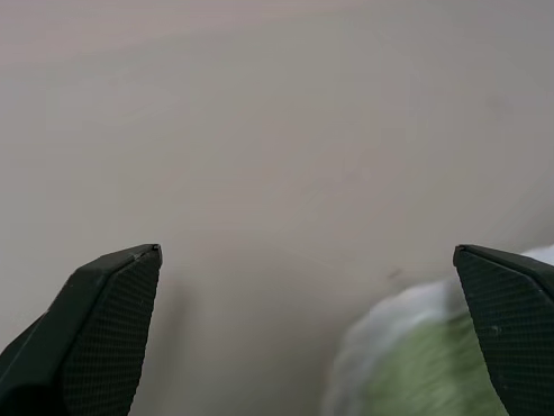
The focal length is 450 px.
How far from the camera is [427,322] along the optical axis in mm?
129

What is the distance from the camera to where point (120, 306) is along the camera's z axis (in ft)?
0.247

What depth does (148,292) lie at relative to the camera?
0.305 feet

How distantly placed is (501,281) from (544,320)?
0.047ft

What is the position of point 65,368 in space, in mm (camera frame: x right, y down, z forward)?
(-28, 21, 57)

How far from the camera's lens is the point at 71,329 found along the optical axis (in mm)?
61

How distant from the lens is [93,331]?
64mm

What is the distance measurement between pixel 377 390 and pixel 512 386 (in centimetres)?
4.2

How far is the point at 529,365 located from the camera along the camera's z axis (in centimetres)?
7.4

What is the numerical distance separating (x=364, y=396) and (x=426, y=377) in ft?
0.059

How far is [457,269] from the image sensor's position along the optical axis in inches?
4.09

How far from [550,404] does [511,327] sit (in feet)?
0.048

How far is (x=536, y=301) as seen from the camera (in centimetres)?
7.3

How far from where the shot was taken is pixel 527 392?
7.5 cm

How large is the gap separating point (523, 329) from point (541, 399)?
11 millimetres

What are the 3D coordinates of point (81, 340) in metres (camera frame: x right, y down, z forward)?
(-0.028, 0.019, 0.061)

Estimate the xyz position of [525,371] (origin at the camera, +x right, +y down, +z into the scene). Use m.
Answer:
(0.043, 0.028, 0.075)
